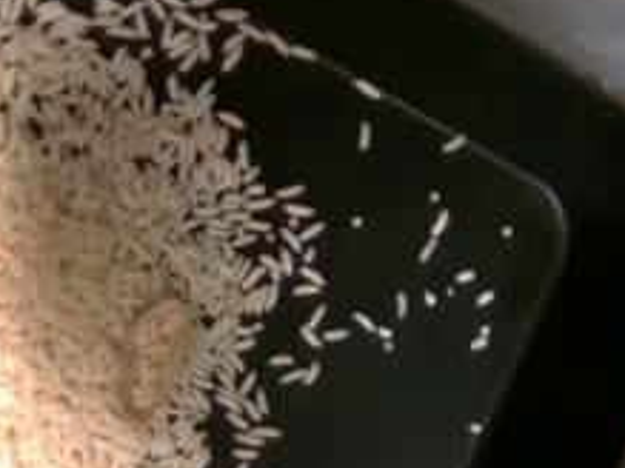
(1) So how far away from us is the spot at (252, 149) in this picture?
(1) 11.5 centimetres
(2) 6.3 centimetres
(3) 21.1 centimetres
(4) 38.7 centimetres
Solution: 3
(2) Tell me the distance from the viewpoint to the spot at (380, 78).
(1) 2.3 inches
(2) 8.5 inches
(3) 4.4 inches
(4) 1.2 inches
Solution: 2
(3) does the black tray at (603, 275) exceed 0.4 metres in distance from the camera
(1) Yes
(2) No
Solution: 2
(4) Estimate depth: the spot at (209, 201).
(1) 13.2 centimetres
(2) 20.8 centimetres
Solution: 2
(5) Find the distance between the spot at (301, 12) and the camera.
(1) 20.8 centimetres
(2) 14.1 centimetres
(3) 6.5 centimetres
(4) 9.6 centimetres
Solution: 1
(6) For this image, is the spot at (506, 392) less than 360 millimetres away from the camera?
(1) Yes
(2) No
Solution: 1
